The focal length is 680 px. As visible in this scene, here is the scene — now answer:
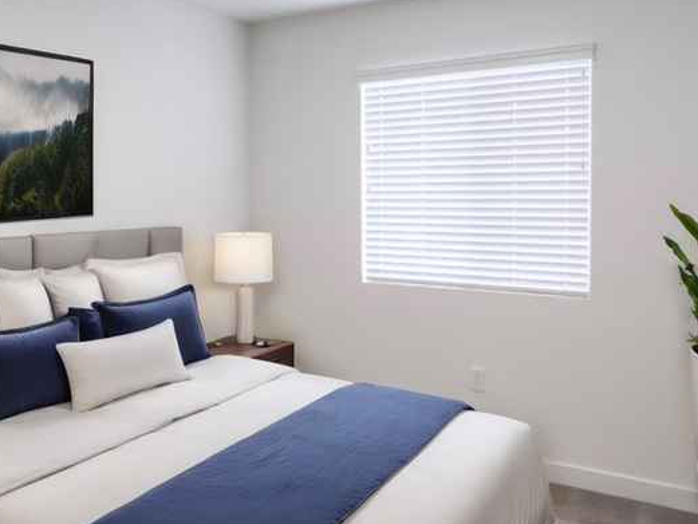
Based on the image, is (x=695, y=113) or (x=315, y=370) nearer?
(x=695, y=113)

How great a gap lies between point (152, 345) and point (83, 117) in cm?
132

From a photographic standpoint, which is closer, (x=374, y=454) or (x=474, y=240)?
(x=374, y=454)

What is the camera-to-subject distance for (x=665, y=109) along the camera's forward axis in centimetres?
343

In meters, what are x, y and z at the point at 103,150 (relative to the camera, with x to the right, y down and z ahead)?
(-1.35, -0.61, 3.60)

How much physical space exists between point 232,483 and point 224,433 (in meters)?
0.43

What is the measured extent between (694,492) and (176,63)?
360 cm

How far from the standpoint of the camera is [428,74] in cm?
401

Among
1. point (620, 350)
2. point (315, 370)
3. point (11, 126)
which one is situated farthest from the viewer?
point (315, 370)

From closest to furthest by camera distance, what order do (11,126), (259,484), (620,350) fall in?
(259,484)
(11,126)
(620,350)

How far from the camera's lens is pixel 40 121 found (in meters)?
3.21

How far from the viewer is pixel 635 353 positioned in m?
3.62

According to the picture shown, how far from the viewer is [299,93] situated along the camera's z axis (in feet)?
14.6

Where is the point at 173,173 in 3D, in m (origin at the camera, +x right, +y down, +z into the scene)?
(-1.08, -0.55, 4.06)

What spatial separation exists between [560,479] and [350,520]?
2.17m

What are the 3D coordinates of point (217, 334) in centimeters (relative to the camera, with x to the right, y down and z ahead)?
(-89, 47, 451)

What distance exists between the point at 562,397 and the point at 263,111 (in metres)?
2.59

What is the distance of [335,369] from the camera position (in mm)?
4508

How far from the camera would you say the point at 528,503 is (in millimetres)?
2707

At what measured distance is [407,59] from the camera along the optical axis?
4063mm

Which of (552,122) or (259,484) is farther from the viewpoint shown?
(552,122)

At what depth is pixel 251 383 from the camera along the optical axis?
3.17m

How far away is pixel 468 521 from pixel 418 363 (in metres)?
2.03
